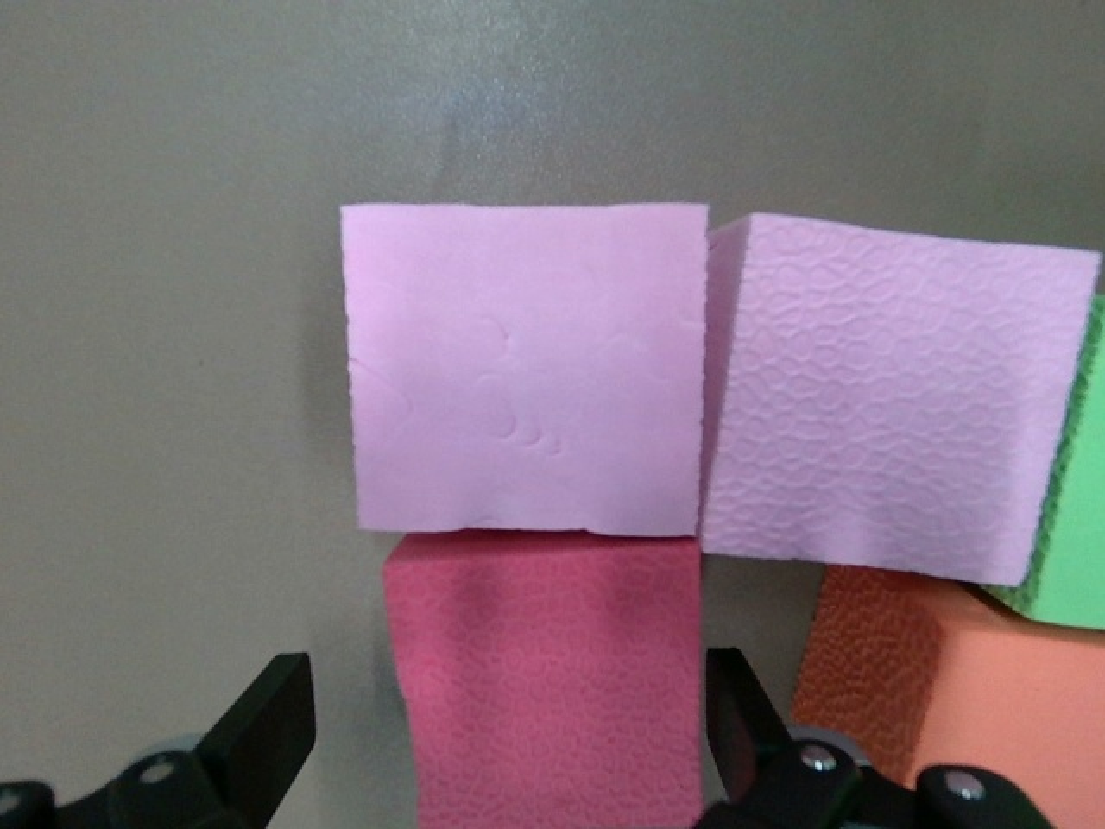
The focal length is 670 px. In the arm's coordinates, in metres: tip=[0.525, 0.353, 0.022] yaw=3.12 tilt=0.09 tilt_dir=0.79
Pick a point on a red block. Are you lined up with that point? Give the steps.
Red block: pixel (544, 683)
Spot straight below the gripper: (511, 660)
Gap right in the picture ≈ 0.011 m
Gap up in the picture ≈ 0.014 m, after correcting for the viewing angle (in raw pixels, the point is below the landing spot)
Picture right, in the arm's axes = (cos(yaw), sin(yaw)) = (cos(3.12), sin(3.12)) = (-1.000, 0.022)
Picture up, in the arm's axes = (-sin(yaw), cos(yaw)) = (-0.022, -1.000)
Move = gap right × picture right + gap up × picture up = 0.011 × (-1.000, 0.022) + 0.014 × (-0.022, -1.000) = (-0.011, -0.014) m
New position = tip + move = (0.525, 0.353) + (-0.011, -0.014) = (0.514, 0.339) m
Distance to move = √((-0.011)² + (-0.014)²) = 0.018 m
Lined up (within 0.02 m)? 0.018 < 0.02, so yes
